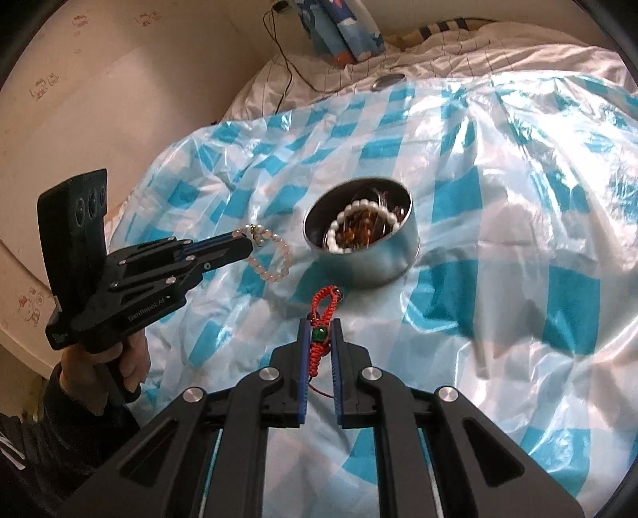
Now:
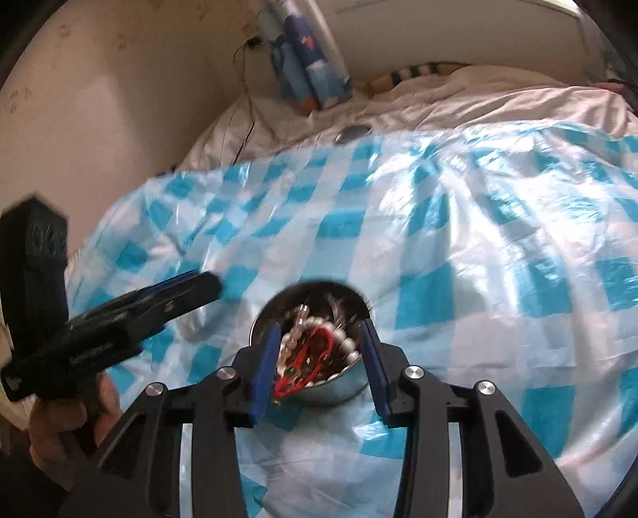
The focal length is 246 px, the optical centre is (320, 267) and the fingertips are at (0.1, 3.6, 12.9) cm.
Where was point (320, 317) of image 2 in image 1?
[366, 199]
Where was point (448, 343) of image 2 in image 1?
[477, 224]
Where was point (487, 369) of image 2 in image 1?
[512, 246]
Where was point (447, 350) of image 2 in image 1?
[476, 229]
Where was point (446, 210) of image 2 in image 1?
[473, 132]
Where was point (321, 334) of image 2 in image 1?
[367, 214]
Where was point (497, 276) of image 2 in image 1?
[518, 179]
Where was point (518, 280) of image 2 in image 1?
[537, 183]
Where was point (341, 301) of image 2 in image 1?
[385, 193]
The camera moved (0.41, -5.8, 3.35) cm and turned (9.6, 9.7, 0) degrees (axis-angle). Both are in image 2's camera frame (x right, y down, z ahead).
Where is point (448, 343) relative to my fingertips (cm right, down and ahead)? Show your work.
In image 1: (477, 224)
Lens distortion: too large to triangulate
Estimated depth ≈ 15.0 cm
Right of the camera ≈ 9.0 cm
Down from the camera ≈ 5.3 cm
Offset = (right, down, depth) - fingertips = (9.0, 5.3, 15.0) - (0.1, 3.6, 12.9) = (8.9, 1.7, 2.1) cm
Between the fingers? no
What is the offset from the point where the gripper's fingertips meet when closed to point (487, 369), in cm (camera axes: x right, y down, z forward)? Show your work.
In image 1: (512, 246)
Lens distortion: too large to triangulate
Estimated depth ≈ 12.2 cm
Right of the camera ≈ 10.9 cm
Down from the camera ≈ 6.6 cm
Offset = (right, down, depth) - fingertips = (10.9, 6.6, 12.2) - (0.1, 3.6, 12.9) = (10.8, 3.0, -0.7) cm
Between the fingers? no
